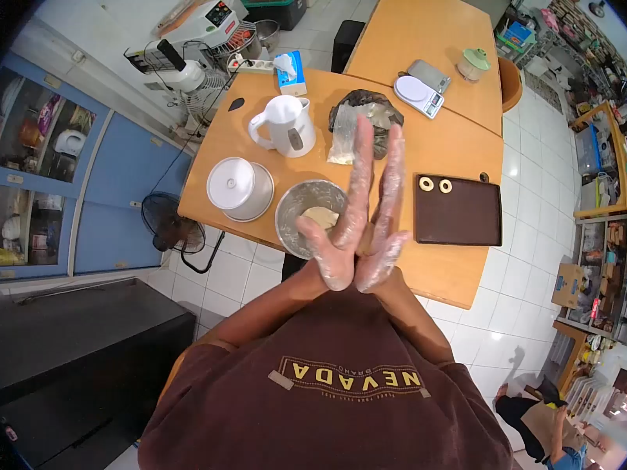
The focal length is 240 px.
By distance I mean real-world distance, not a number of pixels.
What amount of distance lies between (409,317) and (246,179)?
577 mm

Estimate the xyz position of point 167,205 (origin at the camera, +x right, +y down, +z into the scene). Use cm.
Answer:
(-86.4, -18.1, 123.5)

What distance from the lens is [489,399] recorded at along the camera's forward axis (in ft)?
4.198

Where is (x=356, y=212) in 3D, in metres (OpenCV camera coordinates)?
(0.040, -0.021, 0.220)

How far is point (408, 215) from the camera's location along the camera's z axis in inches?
30.04

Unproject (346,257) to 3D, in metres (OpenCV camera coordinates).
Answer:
(0.032, 0.022, 0.231)

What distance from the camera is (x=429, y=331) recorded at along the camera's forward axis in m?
0.336

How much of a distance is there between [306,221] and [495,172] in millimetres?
946

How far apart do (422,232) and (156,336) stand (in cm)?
222.6

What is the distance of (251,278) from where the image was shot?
1507mm

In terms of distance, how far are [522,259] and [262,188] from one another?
6.219ft

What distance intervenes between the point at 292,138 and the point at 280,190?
0.672 ft

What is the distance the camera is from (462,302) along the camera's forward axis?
72.5cm

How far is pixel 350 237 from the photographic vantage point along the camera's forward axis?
0.229 meters

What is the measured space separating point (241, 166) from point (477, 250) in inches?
32.79

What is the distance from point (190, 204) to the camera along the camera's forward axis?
843 millimetres

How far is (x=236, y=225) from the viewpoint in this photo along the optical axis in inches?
31.93

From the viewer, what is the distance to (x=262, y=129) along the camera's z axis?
80.0cm
